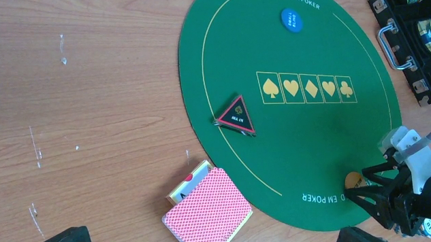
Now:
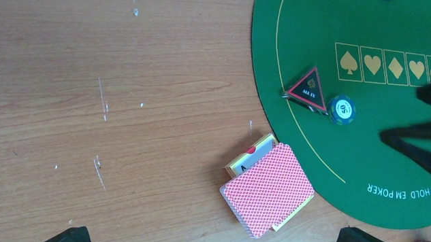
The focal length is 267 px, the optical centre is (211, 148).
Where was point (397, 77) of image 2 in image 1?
[313, 96]
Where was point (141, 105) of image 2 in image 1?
[77, 147]
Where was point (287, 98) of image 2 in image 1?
[219, 126]
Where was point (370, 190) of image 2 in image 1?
[305, 199]
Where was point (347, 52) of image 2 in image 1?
[268, 79]
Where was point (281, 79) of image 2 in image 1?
[211, 109]
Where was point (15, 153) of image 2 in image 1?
out of view
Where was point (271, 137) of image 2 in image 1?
[206, 163]
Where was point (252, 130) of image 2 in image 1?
[189, 159]
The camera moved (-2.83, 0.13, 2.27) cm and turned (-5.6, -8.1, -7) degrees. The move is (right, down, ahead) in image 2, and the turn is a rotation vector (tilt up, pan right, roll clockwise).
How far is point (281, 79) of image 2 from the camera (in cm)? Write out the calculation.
In image 1: (211, 109)
Lens distortion: small
With the camera's turn undone = (211, 109) rotated by (5.6, 8.1, 7) degrees = (256, 84)
Shift in x = 256 - 281 = -25 px
Pixels from centre = 256 - 211 = 45 px
Depth = (focal length · move right - pixels from centre · move ahead) / shift = (267 · (-2.83) - 45 · 2.27) / (-25) = (-755.61 - 102.15) / (-25) = -857.76 / (-25) = 34.3 cm
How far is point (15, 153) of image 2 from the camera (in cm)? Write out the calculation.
In image 1: out of view, so can't triangulate
Depth ≈ 24.6 cm
